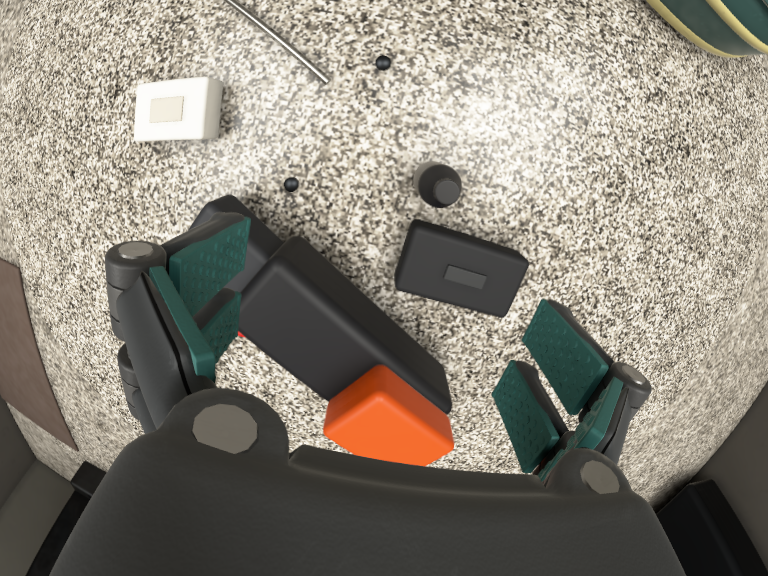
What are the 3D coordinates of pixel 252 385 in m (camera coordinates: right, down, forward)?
(-0.259, 0.192, 0.622)

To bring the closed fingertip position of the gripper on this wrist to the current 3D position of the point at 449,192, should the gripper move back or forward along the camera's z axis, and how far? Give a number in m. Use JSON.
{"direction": "forward", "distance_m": 0.218}

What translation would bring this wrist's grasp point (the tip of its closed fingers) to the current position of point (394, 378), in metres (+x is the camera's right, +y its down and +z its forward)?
(0.012, 0.102, 0.291)

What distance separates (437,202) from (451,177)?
0.034m

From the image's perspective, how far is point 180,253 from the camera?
0.242 feet

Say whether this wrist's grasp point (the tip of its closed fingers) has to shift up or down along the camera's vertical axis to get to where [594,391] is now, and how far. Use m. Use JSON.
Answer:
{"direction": "down", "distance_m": 0.021}

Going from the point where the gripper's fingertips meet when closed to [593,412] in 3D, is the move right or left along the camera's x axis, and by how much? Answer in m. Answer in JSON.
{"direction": "right", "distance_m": 0.052}

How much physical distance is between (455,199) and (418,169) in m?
0.112

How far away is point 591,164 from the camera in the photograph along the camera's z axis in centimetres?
44.6

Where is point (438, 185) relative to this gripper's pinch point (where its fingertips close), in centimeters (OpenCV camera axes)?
(5.6, -11.9, 21.5)

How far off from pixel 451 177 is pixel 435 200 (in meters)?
0.033

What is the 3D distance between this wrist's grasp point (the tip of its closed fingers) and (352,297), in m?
0.341

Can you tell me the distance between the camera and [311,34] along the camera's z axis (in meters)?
0.378

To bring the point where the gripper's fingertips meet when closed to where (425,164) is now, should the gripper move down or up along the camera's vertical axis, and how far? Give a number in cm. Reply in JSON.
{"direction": "up", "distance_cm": 17.3}

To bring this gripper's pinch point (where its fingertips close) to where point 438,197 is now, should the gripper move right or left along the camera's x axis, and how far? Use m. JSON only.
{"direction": "right", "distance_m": 0.057}

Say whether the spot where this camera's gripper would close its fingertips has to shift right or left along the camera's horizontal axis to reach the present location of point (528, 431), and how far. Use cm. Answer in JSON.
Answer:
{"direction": "right", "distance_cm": 5.1}

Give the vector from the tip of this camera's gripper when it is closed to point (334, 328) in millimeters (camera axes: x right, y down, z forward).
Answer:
(-61, 38, 286)

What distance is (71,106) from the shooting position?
1.269ft

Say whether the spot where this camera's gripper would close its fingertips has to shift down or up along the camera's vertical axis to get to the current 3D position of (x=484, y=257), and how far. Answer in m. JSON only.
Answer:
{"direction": "up", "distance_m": 0.053}

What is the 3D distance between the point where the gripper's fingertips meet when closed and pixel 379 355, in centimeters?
31.4
